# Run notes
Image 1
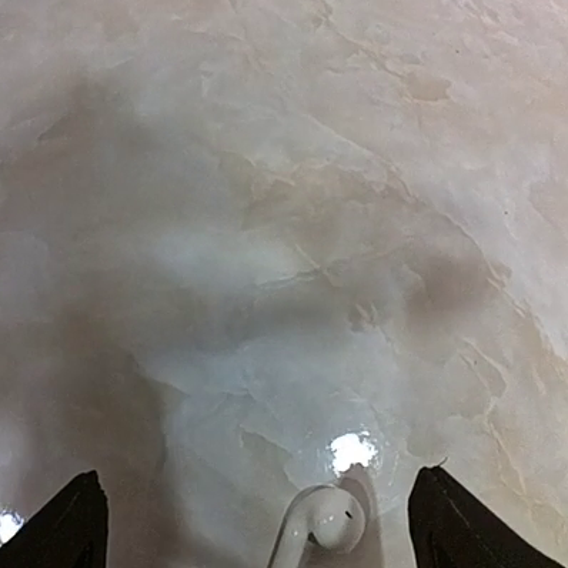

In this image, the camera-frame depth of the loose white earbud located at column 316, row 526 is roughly 4 in.
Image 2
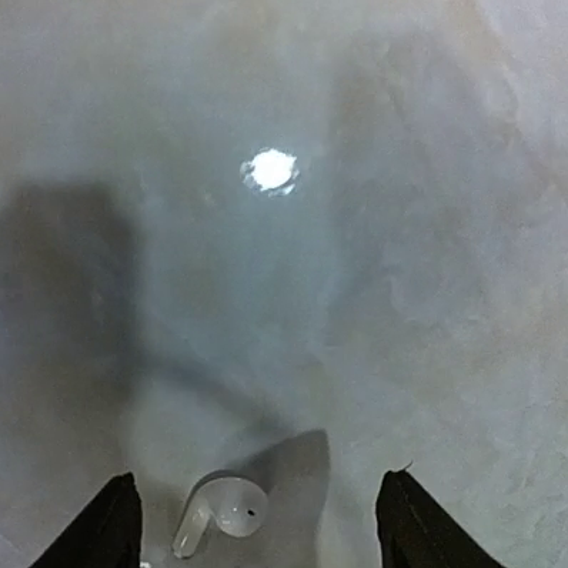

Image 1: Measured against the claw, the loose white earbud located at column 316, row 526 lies right.
